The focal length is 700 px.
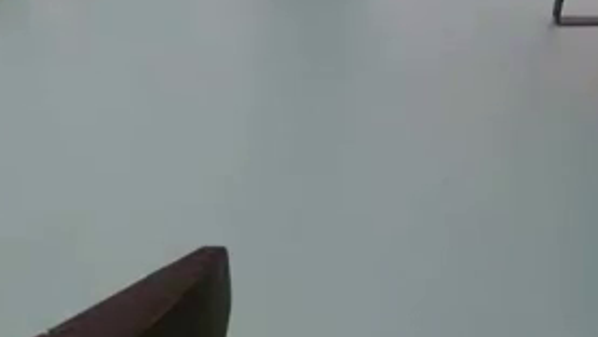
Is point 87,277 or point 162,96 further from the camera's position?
point 162,96

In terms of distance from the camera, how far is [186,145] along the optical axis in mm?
361

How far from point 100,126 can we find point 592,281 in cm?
25.4

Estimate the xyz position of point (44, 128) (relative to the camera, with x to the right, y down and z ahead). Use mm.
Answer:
(-130, -21, 375)

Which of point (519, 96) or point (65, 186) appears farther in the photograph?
point (519, 96)

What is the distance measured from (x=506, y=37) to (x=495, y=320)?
24.2cm

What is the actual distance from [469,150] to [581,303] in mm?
108

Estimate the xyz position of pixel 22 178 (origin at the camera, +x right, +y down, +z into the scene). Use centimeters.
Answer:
(-12.9, 0.4, 34.4)

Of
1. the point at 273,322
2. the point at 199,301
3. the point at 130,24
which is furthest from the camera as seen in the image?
the point at 130,24

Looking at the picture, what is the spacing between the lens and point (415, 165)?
34.4 cm

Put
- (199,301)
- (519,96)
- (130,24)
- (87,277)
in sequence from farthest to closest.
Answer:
(130,24)
(519,96)
(87,277)
(199,301)

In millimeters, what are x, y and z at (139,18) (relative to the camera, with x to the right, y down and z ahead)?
(-104, -100, 474)

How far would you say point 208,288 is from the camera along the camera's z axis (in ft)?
0.317

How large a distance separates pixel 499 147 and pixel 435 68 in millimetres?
86

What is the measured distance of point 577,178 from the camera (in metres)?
0.334

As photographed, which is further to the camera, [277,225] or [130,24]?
[130,24]

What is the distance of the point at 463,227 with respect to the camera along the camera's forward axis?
30.8 cm

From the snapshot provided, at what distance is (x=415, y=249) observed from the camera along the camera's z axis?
299 mm

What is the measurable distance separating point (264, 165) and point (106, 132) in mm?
88

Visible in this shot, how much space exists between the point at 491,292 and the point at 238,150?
14.7 cm

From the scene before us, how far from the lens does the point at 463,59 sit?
42.7cm

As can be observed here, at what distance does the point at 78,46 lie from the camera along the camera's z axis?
0.444 metres

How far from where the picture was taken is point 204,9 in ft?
1.580
